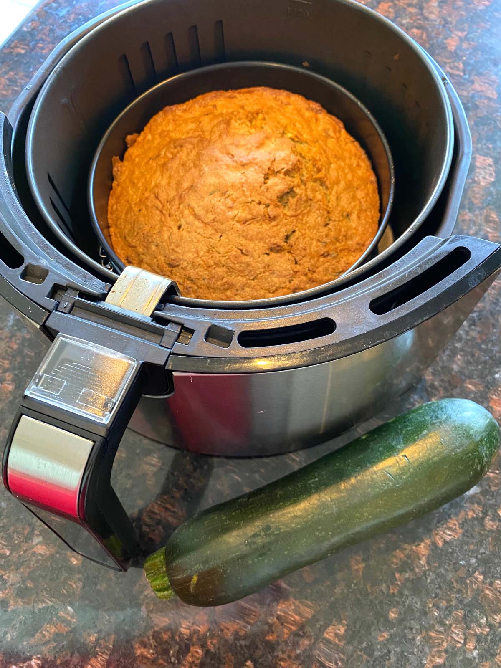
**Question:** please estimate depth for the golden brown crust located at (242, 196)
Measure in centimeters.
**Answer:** approx. 44.3 centimeters

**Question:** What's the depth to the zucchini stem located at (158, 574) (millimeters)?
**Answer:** approx. 373 millimeters

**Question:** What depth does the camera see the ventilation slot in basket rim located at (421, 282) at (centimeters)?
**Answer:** approx. 34.5 centimeters

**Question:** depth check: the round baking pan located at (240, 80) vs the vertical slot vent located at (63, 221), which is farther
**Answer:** the round baking pan

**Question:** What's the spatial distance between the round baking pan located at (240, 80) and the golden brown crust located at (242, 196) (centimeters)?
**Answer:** approx. 9.9 centimeters

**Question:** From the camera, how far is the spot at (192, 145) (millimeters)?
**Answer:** approx. 460 millimeters

